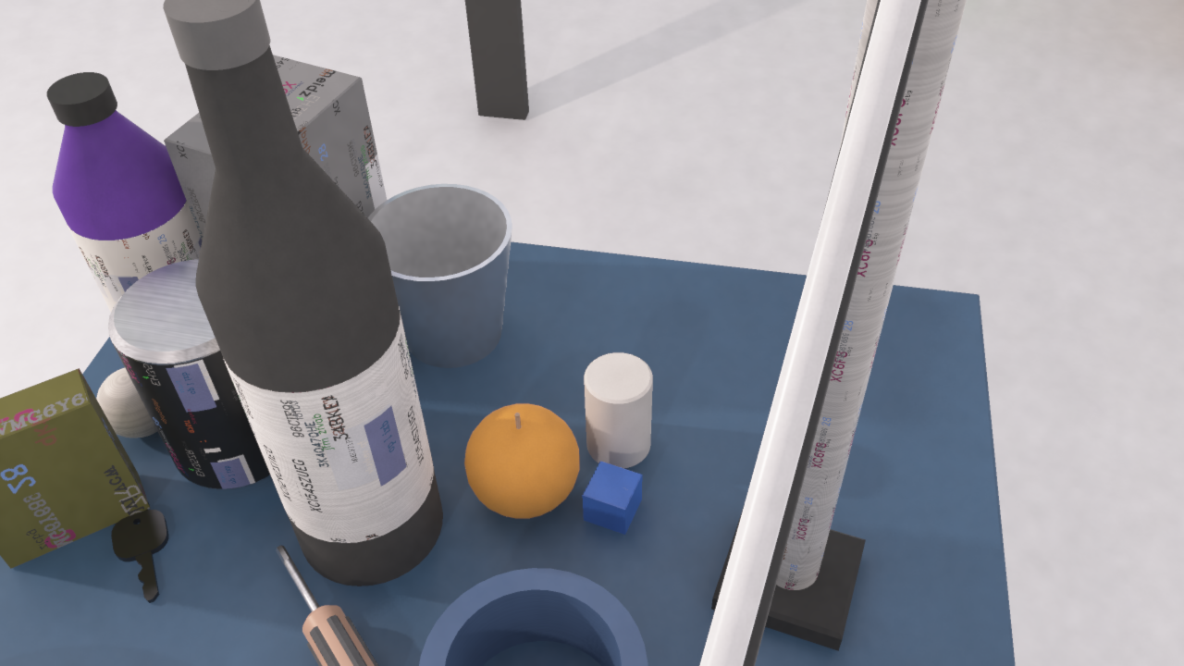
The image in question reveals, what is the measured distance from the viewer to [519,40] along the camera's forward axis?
7.225ft

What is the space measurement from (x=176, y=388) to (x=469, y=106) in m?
1.974

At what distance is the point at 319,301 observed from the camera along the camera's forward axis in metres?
0.390

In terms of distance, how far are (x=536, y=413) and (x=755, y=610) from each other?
1.050 ft

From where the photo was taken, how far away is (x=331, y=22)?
268.2cm

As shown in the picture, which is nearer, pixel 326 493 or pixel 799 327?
pixel 799 327

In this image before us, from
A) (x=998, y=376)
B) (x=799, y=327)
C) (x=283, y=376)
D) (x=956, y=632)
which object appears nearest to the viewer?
(x=799, y=327)

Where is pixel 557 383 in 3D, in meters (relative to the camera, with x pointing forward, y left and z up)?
(0.617, 0.021, -0.030)

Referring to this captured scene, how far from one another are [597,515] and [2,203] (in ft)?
6.874

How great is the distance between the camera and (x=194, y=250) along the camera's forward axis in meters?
0.586

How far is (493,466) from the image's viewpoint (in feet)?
1.690

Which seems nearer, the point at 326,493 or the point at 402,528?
the point at 326,493

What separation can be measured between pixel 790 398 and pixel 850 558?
0.316 m

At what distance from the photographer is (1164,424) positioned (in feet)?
5.574

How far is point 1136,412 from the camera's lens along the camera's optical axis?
1718 millimetres

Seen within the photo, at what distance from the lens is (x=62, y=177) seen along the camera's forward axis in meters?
0.538

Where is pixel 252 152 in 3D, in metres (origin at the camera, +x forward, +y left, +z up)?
(0.359, 0.118, 0.063)
